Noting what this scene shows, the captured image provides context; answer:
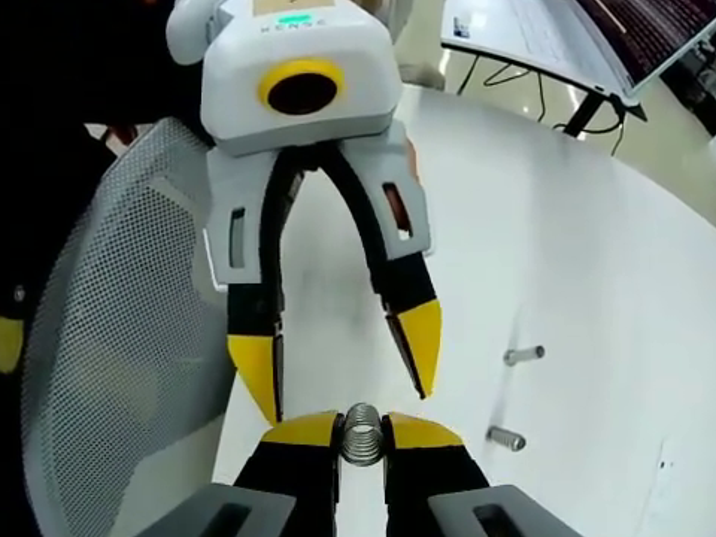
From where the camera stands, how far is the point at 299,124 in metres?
0.110

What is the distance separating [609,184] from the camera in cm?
36.9

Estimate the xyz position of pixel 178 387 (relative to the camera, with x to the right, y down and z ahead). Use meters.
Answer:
(-0.174, 0.113, 0.254)

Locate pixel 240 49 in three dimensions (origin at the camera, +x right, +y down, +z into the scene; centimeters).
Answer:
(-3.4, -6.4, 7.1)

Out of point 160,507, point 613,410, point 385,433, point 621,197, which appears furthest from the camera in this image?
point 621,197

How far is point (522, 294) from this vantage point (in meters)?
0.308

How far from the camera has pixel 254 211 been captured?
0.130m

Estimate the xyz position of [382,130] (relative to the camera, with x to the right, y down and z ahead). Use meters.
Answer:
(0.011, -0.062, 0.132)

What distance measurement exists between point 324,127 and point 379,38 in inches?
1.81

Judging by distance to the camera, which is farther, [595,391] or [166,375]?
[595,391]

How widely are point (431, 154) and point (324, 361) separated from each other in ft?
0.904

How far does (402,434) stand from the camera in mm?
89

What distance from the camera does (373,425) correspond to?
0.107m

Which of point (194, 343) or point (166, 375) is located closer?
point (166, 375)

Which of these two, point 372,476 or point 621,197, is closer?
point 372,476

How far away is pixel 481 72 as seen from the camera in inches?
59.12

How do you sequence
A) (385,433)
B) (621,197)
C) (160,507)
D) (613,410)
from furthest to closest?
(621,197) → (613,410) → (160,507) → (385,433)

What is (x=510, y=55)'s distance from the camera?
0.872 feet

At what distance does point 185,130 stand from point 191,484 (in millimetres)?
344

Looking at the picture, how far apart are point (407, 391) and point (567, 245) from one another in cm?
26.4

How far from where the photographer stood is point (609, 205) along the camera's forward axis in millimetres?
355

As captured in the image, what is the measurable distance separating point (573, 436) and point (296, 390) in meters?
0.305

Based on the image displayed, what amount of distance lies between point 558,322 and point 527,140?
26.4 centimetres
